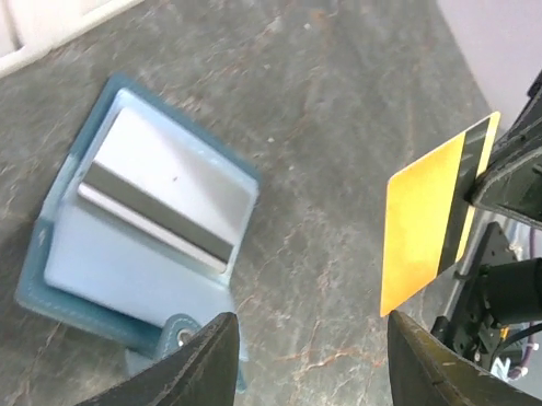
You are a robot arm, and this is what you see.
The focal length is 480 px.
Compared with the fingertips, the tan credit card at (422, 185) sits off to the side by four centimetres to the right.
The gripper's remaining advance to be level with the tan credit card at (422, 185) is four centimetres.
